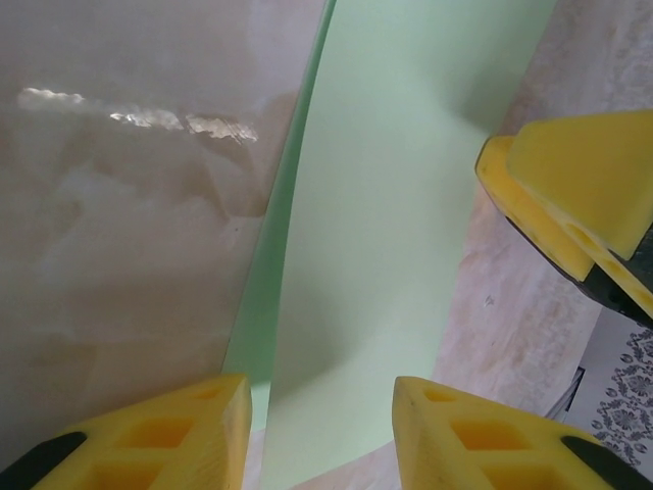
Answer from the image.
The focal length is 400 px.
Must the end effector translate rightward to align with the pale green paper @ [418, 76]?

Yes.

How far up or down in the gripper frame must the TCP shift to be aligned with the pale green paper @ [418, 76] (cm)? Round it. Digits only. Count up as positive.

+7

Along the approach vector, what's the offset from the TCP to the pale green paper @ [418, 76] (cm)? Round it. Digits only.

5

